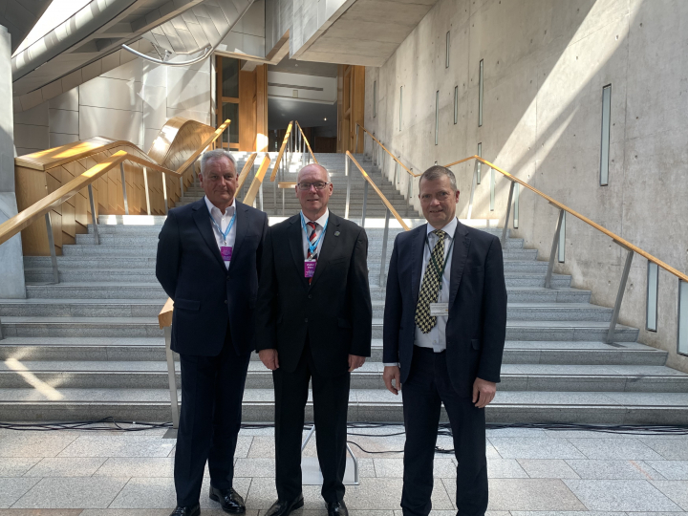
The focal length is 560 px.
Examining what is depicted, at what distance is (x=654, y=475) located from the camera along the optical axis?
9.54 ft

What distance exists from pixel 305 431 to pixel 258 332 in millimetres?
1331

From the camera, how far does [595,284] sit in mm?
5247

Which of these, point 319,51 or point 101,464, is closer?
point 101,464

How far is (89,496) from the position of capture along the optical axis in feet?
8.48

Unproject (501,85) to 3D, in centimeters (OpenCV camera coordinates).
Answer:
(198, -218, 706)

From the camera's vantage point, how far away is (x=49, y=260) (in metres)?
5.48

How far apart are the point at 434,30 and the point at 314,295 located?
27.8 ft

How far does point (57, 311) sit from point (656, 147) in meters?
5.06

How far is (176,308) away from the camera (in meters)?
2.41

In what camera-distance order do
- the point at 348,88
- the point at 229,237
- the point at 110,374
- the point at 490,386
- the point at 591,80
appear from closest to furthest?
1. the point at 490,386
2. the point at 229,237
3. the point at 110,374
4. the point at 591,80
5. the point at 348,88

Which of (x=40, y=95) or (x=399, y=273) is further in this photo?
(x=40, y=95)

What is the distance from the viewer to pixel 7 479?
9.00 ft

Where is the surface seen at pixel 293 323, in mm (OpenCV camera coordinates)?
(-207, 270, 2305)

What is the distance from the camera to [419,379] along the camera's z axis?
2.19 meters

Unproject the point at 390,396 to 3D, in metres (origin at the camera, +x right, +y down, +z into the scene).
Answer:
(0.31, 0.93, 3.75)

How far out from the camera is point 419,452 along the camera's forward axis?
221 centimetres

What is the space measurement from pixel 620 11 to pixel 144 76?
10881mm

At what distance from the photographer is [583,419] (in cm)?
368

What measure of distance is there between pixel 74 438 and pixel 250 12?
14.8m

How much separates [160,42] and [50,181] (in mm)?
6895

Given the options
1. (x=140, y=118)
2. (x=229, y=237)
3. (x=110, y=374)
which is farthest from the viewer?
(x=140, y=118)
